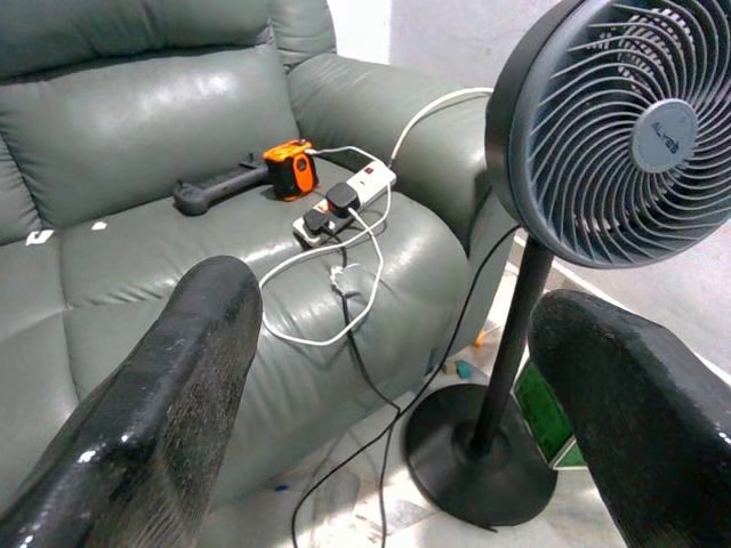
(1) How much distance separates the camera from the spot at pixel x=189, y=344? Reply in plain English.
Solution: The distance between the lens and the spot at pixel x=189, y=344 is 6.7 centimeters.
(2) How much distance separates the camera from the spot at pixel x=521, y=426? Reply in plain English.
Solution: The distance between the lens and the spot at pixel x=521, y=426 is 94.0 centimeters.
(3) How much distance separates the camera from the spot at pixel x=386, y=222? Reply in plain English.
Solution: The distance between the lens and the spot at pixel x=386, y=222 is 73.7 centimeters.
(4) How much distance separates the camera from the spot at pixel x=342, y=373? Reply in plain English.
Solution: The distance between the lens and the spot at pixel x=342, y=373 is 63.6 centimeters.
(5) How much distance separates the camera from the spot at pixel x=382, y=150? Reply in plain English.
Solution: The distance between the lens and the spot at pixel x=382, y=150 is 83.4 centimeters.
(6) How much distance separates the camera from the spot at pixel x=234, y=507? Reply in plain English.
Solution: The distance between the lens and the spot at pixel x=234, y=507 is 83.5 centimeters.
